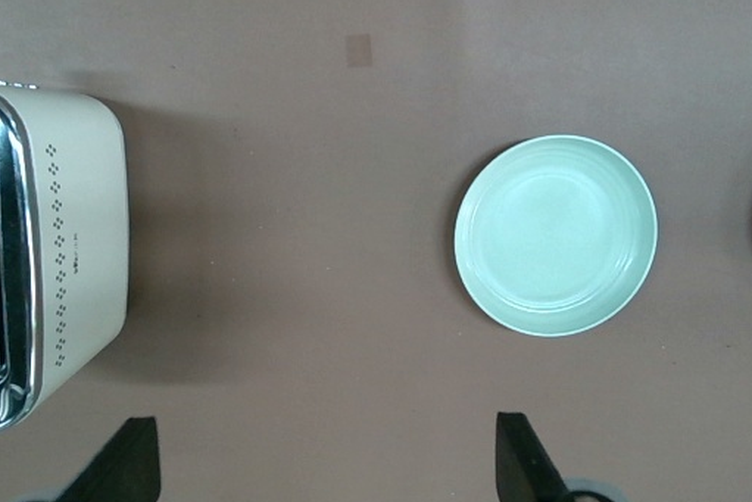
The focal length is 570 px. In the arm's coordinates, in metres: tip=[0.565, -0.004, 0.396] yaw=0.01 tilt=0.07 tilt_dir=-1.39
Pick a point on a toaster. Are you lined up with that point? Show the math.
Toaster: pixel (11, 227)
Going straight down, the gripper lands at: (351, 209)
Offset right in the picture ≈ -0.222 m
Offset up in the picture ≈ 0.022 m, ignoring height (the point only appears below the landing spot because of the viewpoint)
Picture right, in the arm's axes = (cos(yaw), sin(yaw)) = (cos(0.01), sin(0.01)) = (1.000, 0.010)
Picture up, in the arm's axes = (-sin(yaw), cos(yaw)) = (-0.010, 1.000)
Move = offset right × picture right + offset up × picture up = -0.222 × (1.000, 0.010) + 0.022 × (-0.010, 1.000) = (-0.222, 0.020) m
Target = tip + move = (0.565, -0.004) + (-0.222, 0.020) = (0.343, 0.016) m
Length of the move = √((-0.222)² + 0.020²) = 0.223 m
Lined up (within 0.02 m)? 0.223 ≥ 0.02, so no
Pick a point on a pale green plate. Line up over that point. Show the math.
Pale green plate: pixel (557, 220)
Going straight down, the gripper lands at: (351, 209)
Offset right in the picture ≈ 0.203 m
Offset up in the picture ≈ -0.014 m
Picture right, in the arm's axes = (cos(yaw), sin(yaw)) = (cos(0.01), sin(0.01)) = (1.000, 0.010)
Picture up, in the arm's axes = (-sin(yaw), cos(yaw)) = (-0.010, 1.000)
Move = offset right × picture right + offset up × picture up = 0.203 × (1.000, 0.010) + (-0.014) × (-0.010, 1.000) = (0.203, -0.012) m
Target = tip + move = (0.565, -0.004) + (0.203, -0.012) = (0.768, -0.016) m
Length of the move = √(0.203² + (-0.012)²) = 0.203 m
Lined up before the move (within 0.02 m)? 0.203 ≥ 0.02, so no
